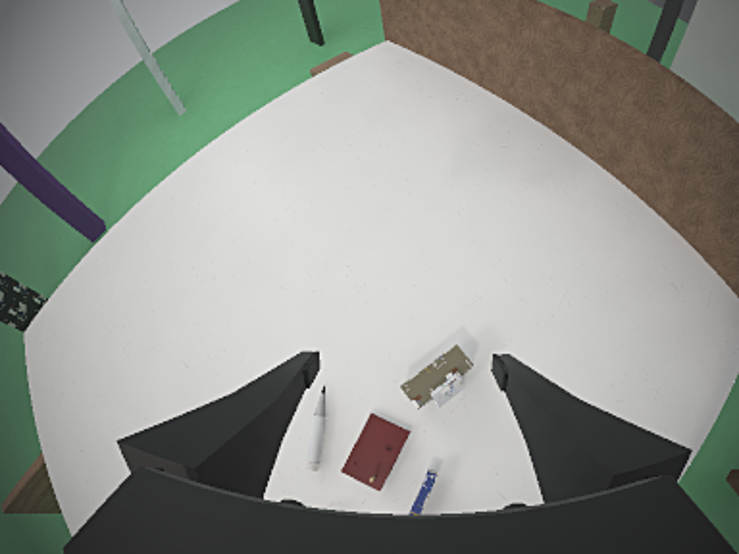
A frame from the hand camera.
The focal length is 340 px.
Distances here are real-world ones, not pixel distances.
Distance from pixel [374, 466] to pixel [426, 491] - 78 mm
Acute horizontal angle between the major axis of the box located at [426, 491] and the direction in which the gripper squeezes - 69 deg
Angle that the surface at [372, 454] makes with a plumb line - 90 deg
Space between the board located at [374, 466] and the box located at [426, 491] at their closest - 44 mm
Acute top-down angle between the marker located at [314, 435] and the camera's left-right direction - 81 deg
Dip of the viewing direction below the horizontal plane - 64 deg
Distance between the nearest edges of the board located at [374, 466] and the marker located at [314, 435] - 33 mm
